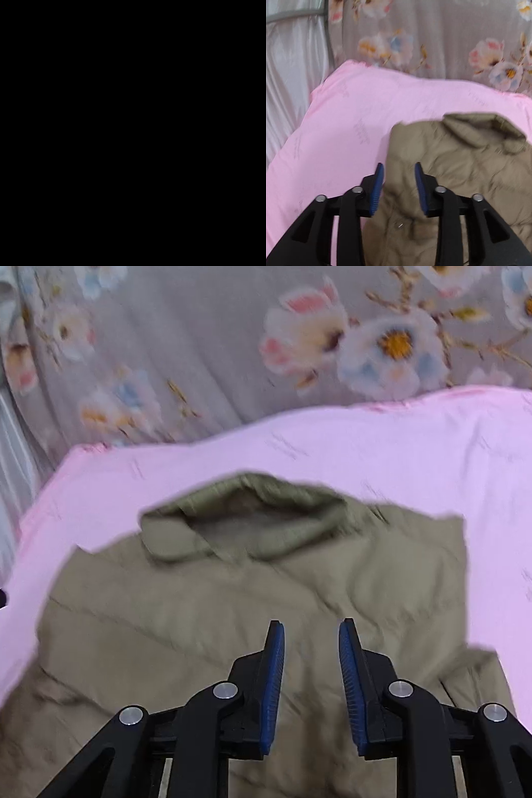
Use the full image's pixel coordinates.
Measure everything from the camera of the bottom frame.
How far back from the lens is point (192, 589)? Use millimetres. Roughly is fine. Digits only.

303

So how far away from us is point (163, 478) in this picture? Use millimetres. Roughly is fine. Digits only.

613

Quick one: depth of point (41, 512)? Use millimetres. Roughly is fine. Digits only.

613

